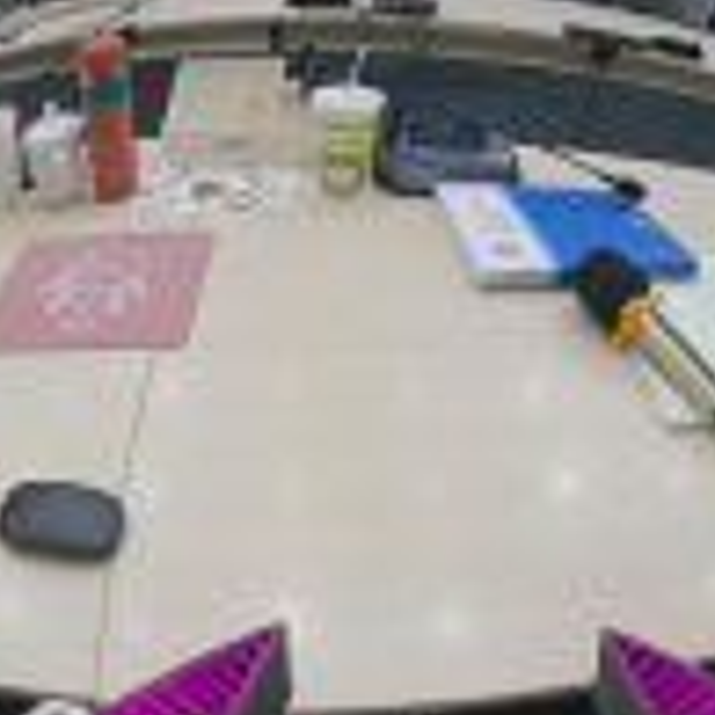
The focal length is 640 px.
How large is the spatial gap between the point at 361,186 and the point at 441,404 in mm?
372

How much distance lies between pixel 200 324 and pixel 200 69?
51.3 centimetres

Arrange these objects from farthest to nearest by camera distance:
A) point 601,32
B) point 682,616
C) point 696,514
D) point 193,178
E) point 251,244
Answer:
point 601,32
point 193,178
point 251,244
point 696,514
point 682,616

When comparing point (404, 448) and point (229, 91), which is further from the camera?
point (229, 91)

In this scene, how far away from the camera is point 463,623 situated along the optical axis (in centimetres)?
39.4

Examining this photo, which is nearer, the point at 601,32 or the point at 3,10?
the point at 601,32

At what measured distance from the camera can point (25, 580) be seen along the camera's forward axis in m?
0.40

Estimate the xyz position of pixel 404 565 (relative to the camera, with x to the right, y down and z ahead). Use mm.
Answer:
(31, 144, 429)

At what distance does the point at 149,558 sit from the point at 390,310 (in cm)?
34.2

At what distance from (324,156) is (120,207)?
0.28 meters

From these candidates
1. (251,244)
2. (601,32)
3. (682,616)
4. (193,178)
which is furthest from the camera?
(601,32)

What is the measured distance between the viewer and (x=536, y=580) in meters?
0.42

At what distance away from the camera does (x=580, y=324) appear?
64.1cm

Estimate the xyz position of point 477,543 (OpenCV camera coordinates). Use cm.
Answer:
(8.5, 13.4, 44.3)

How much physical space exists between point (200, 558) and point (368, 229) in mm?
459

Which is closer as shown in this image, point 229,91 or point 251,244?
point 251,244

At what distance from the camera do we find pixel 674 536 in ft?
1.46

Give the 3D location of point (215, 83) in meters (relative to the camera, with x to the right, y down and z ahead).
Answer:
(-0.226, -0.415, 0.895)

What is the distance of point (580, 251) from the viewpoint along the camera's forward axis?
2.288ft

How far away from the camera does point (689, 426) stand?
1.737 ft

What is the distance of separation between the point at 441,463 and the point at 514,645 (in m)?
0.16

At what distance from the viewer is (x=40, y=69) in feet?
5.67

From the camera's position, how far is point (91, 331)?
600 millimetres
